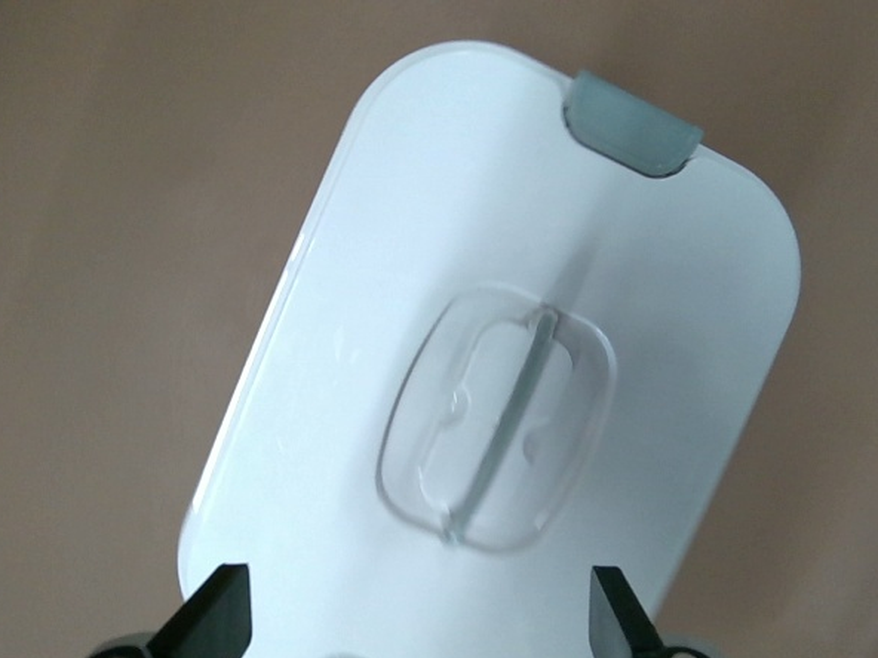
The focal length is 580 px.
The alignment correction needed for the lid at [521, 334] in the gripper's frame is 4.0 cm to the right and 6.6 cm up.
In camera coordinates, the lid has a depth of 27.1 cm.
